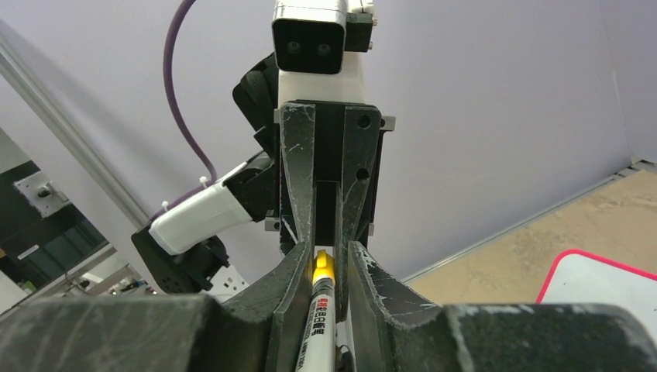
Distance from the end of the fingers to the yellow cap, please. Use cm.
3.0 cm
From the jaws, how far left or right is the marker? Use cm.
left by 0.4 cm
